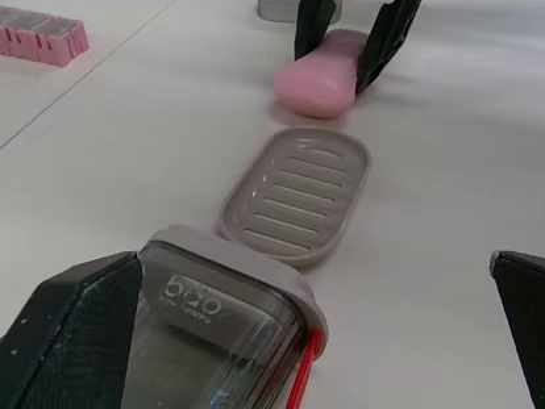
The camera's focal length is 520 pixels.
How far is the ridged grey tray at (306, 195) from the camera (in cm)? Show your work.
Actual size ~ 6.1 cm
Edges: (246, 170), (352, 214)
Apparent size = sqrt((352 - 246)**2 + (214 - 170)**2) = 115 px
Depth = focal length * actual size / apparent size = 520 * 6.1 / 115 = 27.6 cm
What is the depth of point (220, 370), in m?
0.17
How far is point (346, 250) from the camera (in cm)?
24.5
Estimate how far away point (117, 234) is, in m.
0.25
